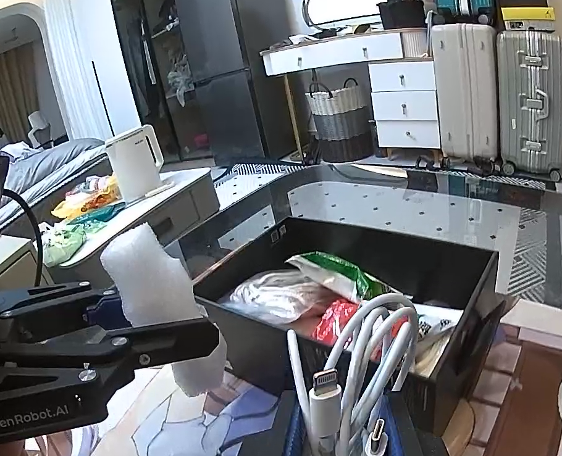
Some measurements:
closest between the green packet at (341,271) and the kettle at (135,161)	The green packet
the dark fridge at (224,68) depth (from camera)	227.1 centimetres
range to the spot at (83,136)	338.3 centimetres
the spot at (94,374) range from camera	12.0 centimetres
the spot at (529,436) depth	16.0 centimetres
